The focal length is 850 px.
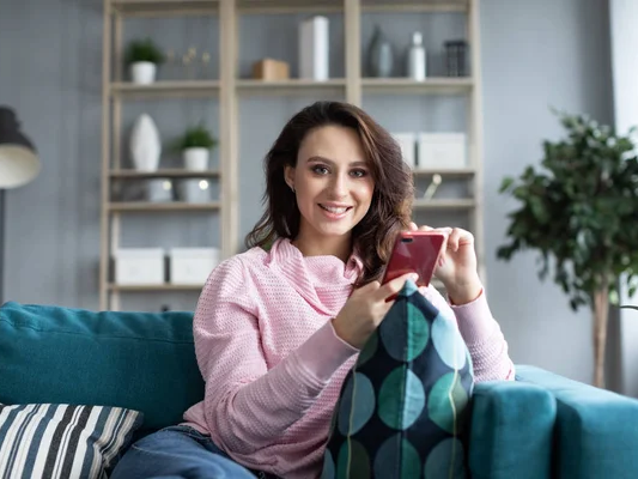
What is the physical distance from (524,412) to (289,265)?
2.21ft

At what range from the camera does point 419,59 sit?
14.2 ft

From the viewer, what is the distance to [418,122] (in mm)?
4506

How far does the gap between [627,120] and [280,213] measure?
281cm

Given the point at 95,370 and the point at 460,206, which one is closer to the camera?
the point at 95,370

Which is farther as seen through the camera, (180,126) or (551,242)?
(180,126)

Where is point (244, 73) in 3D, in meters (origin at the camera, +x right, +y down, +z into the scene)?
(-0.40, -0.90, 4.60)

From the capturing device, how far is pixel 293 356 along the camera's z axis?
1.42m

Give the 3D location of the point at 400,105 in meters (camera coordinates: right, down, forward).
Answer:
(0.43, -0.71, 4.51)

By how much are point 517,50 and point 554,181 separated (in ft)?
3.36

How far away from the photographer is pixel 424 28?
4.54 metres

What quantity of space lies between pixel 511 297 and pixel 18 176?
2.63 m

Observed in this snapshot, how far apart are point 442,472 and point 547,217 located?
271 cm

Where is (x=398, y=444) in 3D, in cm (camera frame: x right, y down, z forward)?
(12, 30, 124)

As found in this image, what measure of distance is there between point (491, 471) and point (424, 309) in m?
0.25

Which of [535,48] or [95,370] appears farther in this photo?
[535,48]

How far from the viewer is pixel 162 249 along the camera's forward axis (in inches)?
171

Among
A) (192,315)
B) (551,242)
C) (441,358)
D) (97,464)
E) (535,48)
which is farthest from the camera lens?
(535,48)

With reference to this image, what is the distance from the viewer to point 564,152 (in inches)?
151

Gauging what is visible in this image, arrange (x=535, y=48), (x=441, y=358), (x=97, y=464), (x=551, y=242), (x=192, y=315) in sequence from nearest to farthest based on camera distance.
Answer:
1. (x=441, y=358)
2. (x=97, y=464)
3. (x=192, y=315)
4. (x=551, y=242)
5. (x=535, y=48)

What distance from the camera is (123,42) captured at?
462 cm

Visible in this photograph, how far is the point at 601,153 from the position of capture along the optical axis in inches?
147

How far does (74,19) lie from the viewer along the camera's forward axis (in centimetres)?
464
